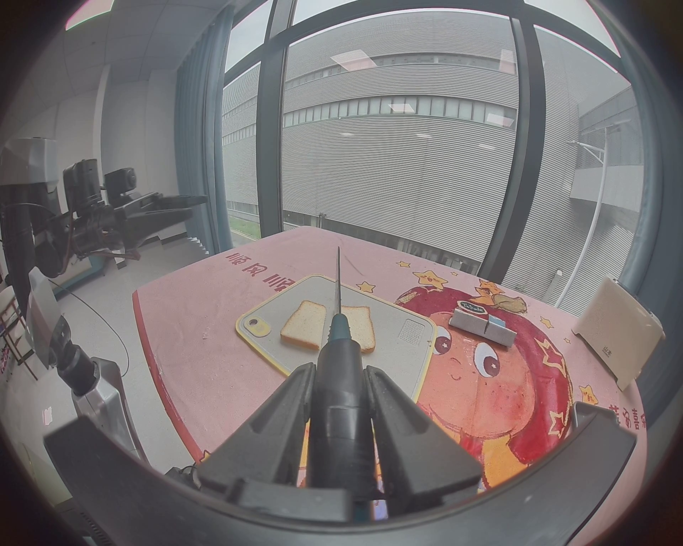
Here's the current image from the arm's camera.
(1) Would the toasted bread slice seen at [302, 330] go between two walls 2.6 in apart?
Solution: Yes
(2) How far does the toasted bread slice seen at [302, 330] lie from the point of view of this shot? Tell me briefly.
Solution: The z-distance from the camera to the toasted bread slice seen at [302, 330] is 0.236 m.
